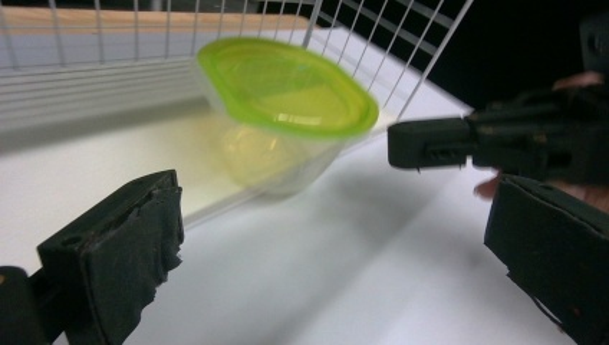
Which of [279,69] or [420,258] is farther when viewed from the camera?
[420,258]

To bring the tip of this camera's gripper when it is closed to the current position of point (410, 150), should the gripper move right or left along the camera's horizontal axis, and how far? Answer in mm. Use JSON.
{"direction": "right", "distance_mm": 45}

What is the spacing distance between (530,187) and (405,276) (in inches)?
5.66

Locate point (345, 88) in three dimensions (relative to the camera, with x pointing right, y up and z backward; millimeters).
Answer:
(27, 56, -206)

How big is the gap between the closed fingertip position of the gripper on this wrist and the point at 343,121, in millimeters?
78

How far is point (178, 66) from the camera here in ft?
0.880

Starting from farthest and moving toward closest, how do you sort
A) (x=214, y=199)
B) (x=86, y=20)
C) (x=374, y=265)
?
1. (x=86, y=20)
2. (x=374, y=265)
3. (x=214, y=199)

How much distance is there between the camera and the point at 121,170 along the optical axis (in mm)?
175

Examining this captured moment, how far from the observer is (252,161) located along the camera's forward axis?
0.214 metres

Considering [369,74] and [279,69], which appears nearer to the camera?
[279,69]

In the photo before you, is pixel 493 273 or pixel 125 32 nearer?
pixel 493 273

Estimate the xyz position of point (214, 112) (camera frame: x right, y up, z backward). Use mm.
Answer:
(-69, 46, -238)

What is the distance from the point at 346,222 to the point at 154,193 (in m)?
0.170

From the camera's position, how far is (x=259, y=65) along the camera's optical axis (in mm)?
197

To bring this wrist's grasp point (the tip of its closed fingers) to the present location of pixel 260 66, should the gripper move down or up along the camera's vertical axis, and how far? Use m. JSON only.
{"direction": "up", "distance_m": 0.074}

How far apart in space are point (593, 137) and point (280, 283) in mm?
166

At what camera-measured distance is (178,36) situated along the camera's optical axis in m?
0.317

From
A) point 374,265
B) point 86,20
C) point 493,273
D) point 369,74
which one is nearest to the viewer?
point 374,265

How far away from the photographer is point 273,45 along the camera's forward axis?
8.33 inches

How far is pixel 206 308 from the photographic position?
15.2 centimetres

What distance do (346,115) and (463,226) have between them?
0.156 meters

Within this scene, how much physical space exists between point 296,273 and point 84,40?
25.7 cm

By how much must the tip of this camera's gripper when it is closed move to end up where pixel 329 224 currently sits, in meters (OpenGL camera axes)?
(0.008, -0.029, -0.103)

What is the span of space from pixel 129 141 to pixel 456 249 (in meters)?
0.244

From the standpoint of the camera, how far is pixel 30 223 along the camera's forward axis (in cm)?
13.9

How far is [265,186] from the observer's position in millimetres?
213

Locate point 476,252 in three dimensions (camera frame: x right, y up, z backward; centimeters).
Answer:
(13.6, -6.3, -24.6)
